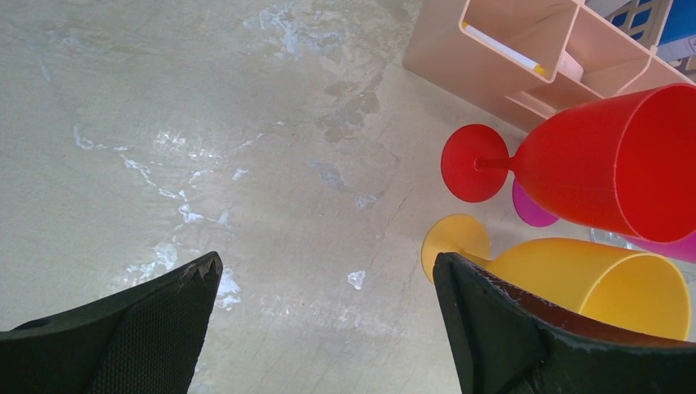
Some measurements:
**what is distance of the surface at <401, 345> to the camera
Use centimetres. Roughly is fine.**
about 33 centimetres

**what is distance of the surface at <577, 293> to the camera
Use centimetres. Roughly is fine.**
about 17 centimetres

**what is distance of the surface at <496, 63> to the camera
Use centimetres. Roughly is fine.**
about 25 centimetres

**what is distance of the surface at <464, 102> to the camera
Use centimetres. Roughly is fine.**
about 33 centimetres

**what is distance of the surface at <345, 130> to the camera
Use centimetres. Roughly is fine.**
about 30 centimetres

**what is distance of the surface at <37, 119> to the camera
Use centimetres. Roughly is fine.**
about 24 centimetres

